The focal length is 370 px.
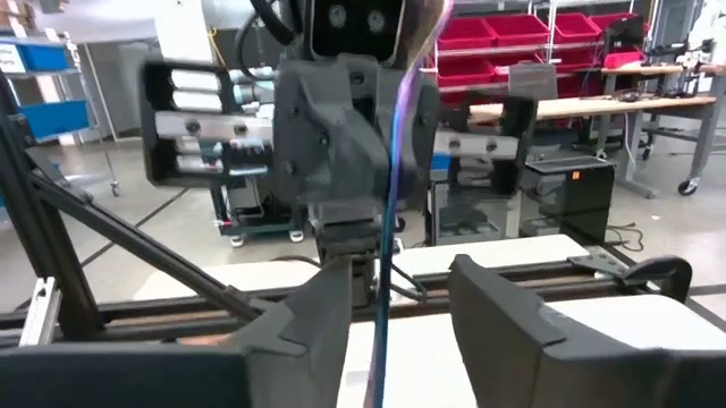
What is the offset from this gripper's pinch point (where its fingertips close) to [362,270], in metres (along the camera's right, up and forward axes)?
(-0.013, -0.063, 0.353)

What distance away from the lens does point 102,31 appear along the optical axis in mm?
4152

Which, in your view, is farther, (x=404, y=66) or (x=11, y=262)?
(x=11, y=262)

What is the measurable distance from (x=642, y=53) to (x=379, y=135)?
422.5 cm

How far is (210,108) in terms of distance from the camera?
0.166m

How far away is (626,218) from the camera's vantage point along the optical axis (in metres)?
2.549

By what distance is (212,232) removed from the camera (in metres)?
2.925

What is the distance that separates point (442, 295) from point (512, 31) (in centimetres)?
359.8

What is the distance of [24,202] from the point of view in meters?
0.403

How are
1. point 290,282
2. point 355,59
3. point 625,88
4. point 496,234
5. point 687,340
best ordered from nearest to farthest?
1. point 355,59
2. point 687,340
3. point 290,282
4. point 496,234
5. point 625,88

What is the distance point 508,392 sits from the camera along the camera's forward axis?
0.070 m

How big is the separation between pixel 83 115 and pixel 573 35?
484.1 cm

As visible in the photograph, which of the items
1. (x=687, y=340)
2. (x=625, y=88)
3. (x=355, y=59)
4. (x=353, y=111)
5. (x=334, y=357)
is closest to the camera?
(x=334, y=357)

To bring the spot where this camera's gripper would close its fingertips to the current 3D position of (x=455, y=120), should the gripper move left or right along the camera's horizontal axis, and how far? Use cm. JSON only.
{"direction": "right", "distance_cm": 3.7}

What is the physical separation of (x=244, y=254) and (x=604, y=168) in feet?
7.545

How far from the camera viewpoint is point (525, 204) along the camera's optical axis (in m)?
2.378

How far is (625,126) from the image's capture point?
305.2 cm

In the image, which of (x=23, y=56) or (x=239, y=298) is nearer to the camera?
(x=239, y=298)

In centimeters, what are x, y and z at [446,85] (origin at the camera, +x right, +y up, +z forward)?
(75.5, 110.4, 336.1)

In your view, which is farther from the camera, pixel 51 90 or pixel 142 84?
pixel 51 90

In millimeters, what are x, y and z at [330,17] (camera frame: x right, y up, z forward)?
(-16, 89, 173)

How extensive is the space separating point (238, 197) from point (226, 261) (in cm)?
51.9

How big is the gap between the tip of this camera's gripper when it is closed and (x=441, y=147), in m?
0.093

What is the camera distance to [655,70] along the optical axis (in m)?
2.843

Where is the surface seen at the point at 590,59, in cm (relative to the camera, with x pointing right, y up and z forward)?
(212.5, 137.4, 341.2)

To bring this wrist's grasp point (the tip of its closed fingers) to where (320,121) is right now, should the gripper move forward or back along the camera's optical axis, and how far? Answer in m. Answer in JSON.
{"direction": "forward", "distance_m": 0.036}

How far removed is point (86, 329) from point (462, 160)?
537 mm
